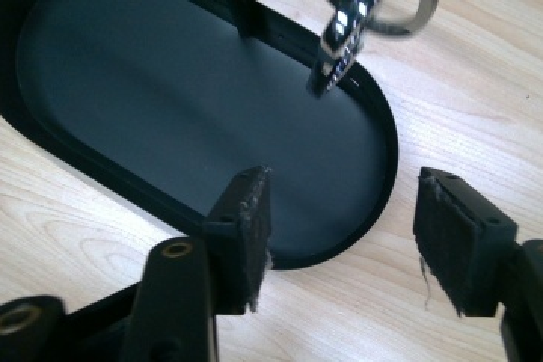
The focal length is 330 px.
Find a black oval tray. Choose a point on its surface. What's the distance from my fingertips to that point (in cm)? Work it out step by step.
Where the fingertips would meet: pixel (342, 199), depth ≈ 11.2 cm
Black oval tray: pixel (169, 103), depth ≈ 24.1 cm
Ahead = object depth − fingertip depth = 24.1 − 11.2 = 12.9 cm
Right of the fingertips ≈ -11.7 cm
Down from the fingertips ≈ -6.4 cm
Total distance = √(ahead² + right² + down²) = √(12.9² + (-11.7)² + (-6.4)²) = 18.6 cm
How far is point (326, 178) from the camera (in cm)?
23.9
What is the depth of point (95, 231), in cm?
23.5
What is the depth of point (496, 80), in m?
0.248
